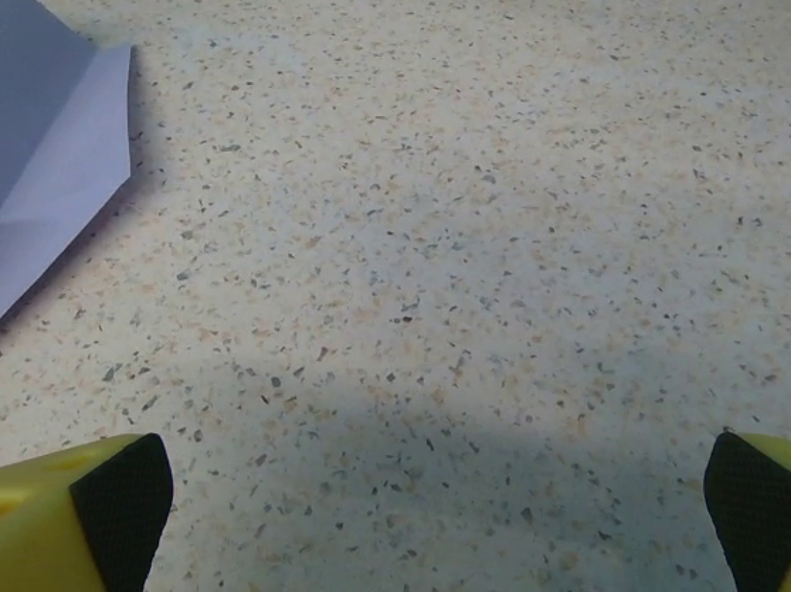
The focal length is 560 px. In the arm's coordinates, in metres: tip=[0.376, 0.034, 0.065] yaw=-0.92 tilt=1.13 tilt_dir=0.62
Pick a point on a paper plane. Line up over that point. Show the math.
Paper plane: at (37, 181)
Spot straight below the gripper: (423, 538)
Offset right in the picture ≈ -0.142 m
Offset up in the picture ≈ 0.117 m
Picture right, in the arm's axes = (cos(yaw), sin(yaw)) = (cos(-0.92), sin(-0.92)) = (0.606, -0.796)
Picture up, in the arm's axes = (-sin(yaw), cos(yaw)) = (0.796, 0.606)
Move = offset right × picture right + offset up × picture up = -0.142 × (0.606, -0.796) + 0.117 × (0.796, 0.606) = (0.007, 0.184) m
Target = tip + move = (0.376, 0.034) + (0.007, 0.184) = (0.383, 0.218) m
Length of the move = √(0.007² + 0.184²) = 0.184 m
Already lined up (within 0.02 m)? 0.184 ≥ 0.02, so no
